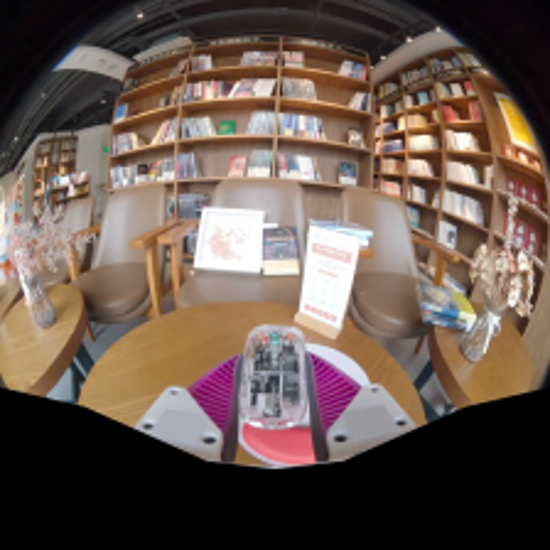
Q1. How far into the scene is the surface at (x=421, y=219), counting from the camera?
A1. 247 centimeters

Q2. Work out which of the surface at (x=106, y=276) and the surface at (x=379, y=182) is closer to the camera.
A2. the surface at (x=106, y=276)

Q3. The surface at (x=263, y=278) — depth?
A3. 90 centimeters

Q4. The surface at (x=423, y=212) or the surface at (x=352, y=239): which one is nearer the camera?
A4. the surface at (x=352, y=239)

Q5. Let me know the depth of the surface at (x=281, y=96).
A5. 137 centimeters

